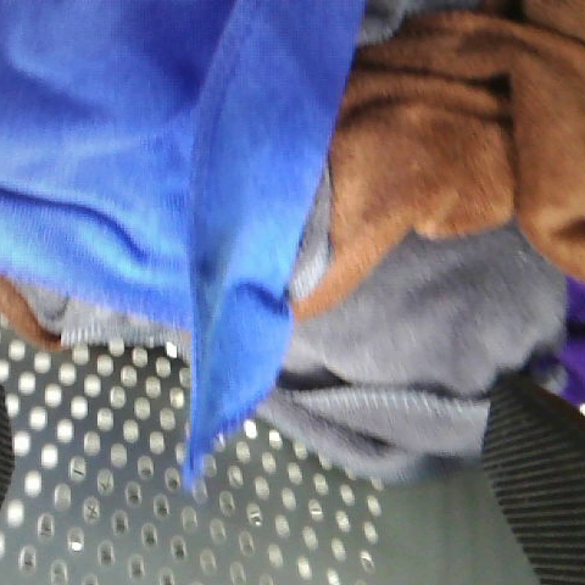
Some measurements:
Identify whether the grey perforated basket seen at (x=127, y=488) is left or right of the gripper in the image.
left
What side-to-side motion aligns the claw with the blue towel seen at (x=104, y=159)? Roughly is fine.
41mm to the left
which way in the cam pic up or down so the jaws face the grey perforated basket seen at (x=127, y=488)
down
